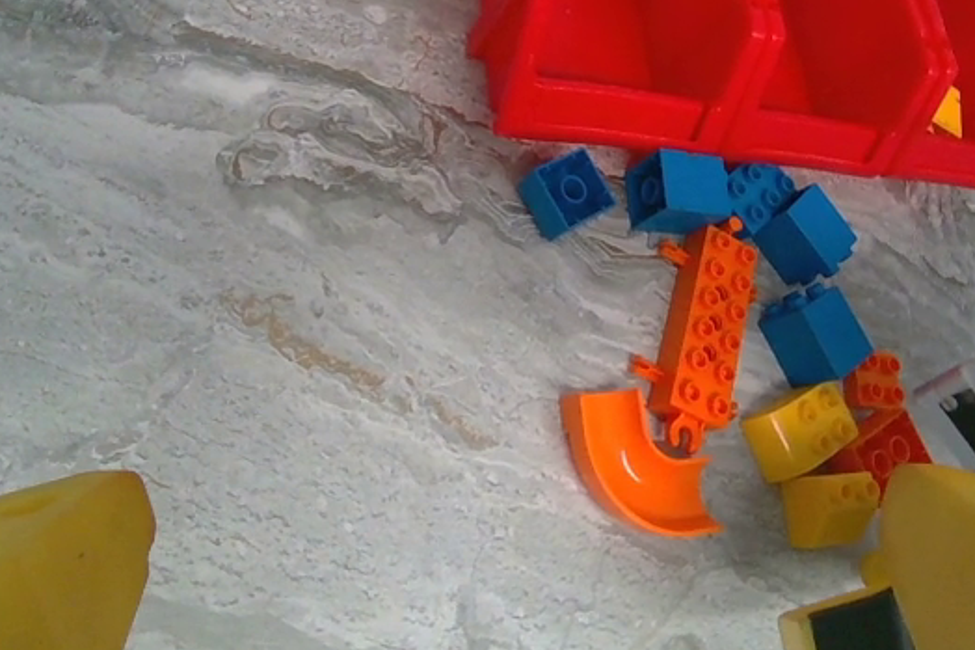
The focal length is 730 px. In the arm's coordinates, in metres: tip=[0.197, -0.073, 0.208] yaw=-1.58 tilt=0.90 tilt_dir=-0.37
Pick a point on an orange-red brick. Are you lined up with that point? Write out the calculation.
Orange-red brick: pixel (881, 442)
Going straight down, the gripper lands at: (289, 516)
Gap right in the image ≈ 0.285 m
Gap up in the image ≈ 0.037 m
Image right, in the arm's axes = (cos(yaw), sin(yaw)) = (cos(-1.58), sin(-1.58)) = (-0.009, -1.000)
Image up, in the arm's axes = (-sin(yaw), cos(yaw)) = (1.000, -0.009)
Move = gap right × image right + gap up × image up = 0.285 × (-0.009, -1.000) + 0.037 × (1.000, -0.009) = (0.034, -0.285) m
Goal = tip + move = (0.197, -0.073) + (0.034, -0.285) = (0.231, -0.358) m
Distance to move = √(0.034² + (-0.285)²) = 0.287 m
Lined up (within 0.02 m)? 0.287 ≥ 0.02, so no
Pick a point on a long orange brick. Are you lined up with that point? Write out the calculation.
Long orange brick: pixel (707, 328)
Going straight down, the gripper lands at: (289, 516)
Gap right in the image ≈ 0.181 m
Gap up in the image ≈ 0.085 m
Image right, in the arm's axes = (cos(yaw), sin(yaw)) = (cos(-1.58), sin(-1.58)) = (-0.009, -1.000)
Image up, in the arm's axes = (-sin(yaw), cos(yaw)) = (1.000, -0.009)
Move = gap right × image right + gap up × image up = 0.181 × (-0.009, -1.000) + 0.085 × (1.000, -0.009) = (0.083, -0.182) m
Goal = tip + move = (0.197, -0.073) + (0.083, -0.182) = (0.280, -0.255) m
Distance to move = √(0.083² + (-0.182)²) = 0.200 m
Lined up (within 0.02 m)? 0.200 ≥ 0.02, so no
